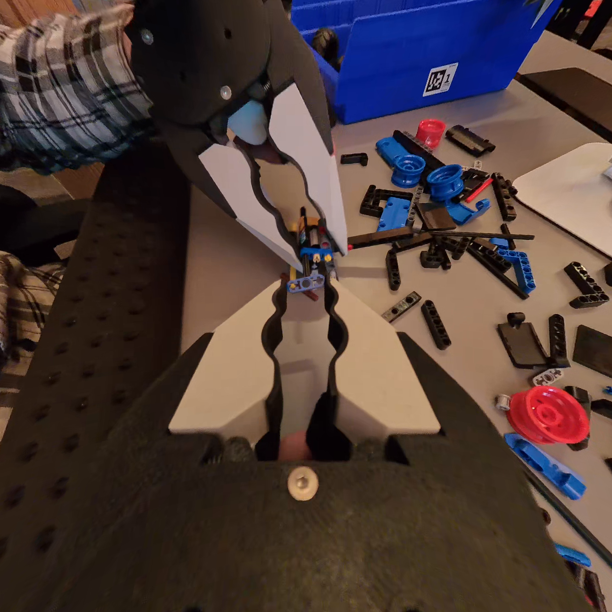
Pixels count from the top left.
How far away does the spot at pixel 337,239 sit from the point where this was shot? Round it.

About 18 centimetres

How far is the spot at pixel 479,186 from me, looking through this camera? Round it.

About 27 centimetres

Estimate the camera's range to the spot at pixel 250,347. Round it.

About 9 centimetres

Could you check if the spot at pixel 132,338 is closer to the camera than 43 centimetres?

Yes

